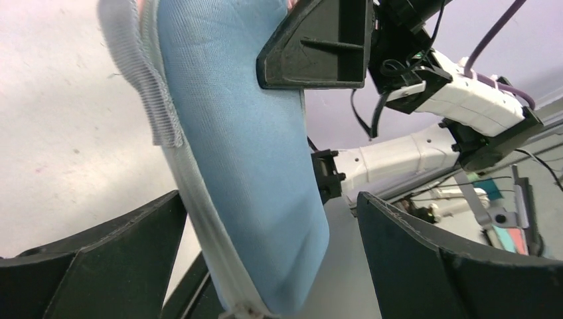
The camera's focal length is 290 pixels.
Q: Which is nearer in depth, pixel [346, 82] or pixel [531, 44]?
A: pixel [346, 82]
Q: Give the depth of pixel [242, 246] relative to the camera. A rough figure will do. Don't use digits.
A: thirteen centimetres
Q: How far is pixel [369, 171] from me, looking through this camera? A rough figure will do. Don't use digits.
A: forty-seven centimetres
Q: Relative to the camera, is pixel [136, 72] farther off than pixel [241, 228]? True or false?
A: false
